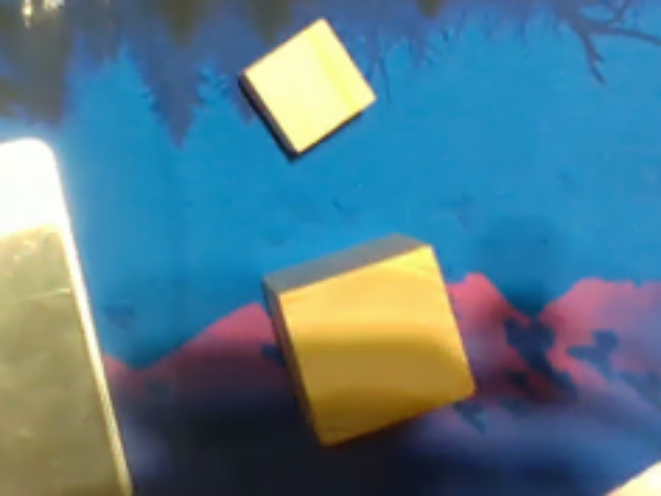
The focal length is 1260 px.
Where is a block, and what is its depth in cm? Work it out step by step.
Position in the image: (362, 309)
Endpoints: (290, 364), (452, 310)
Apparent size = sqrt((452 - 290)^2 + (364 - 310)^2) = 171 px
Physical size: about 5.1 cm
Depth = focal length * physical size / apparent size = 1260 * 5.1 / 171 = 37.6 cm
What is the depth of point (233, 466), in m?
0.430
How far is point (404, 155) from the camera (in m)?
0.422
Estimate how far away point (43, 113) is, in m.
0.416
